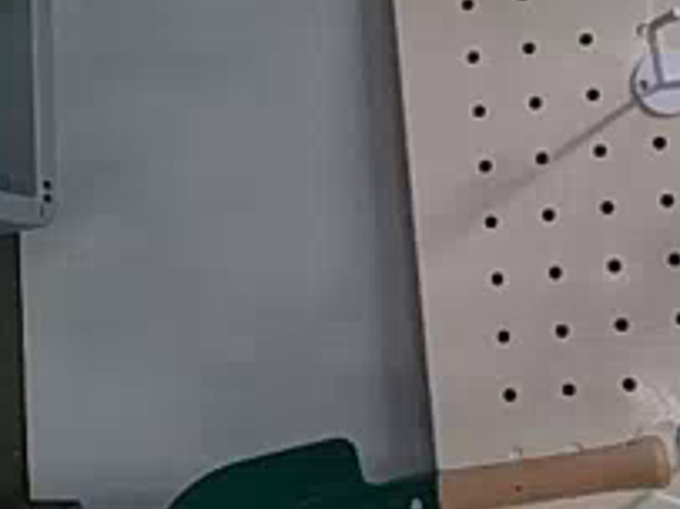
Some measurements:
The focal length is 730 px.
How far does the spot at (584, 383) lie from the point of view of this shot?
13.5 inches

Tell me how far into the scene the spot at (514, 246) sits, measured from the camera.
14.1 inches

What is the depth value of the spot at (256, 346)?
16.9 inches

Is the camera more than 20 inches away from the spot at (494, 152)?
no

Find the depth of the spot at (621, 296).
13.4 inches

The spot at (527, 95) or the spot at (125, 370), which one's closer?
the spot at (527, 95)

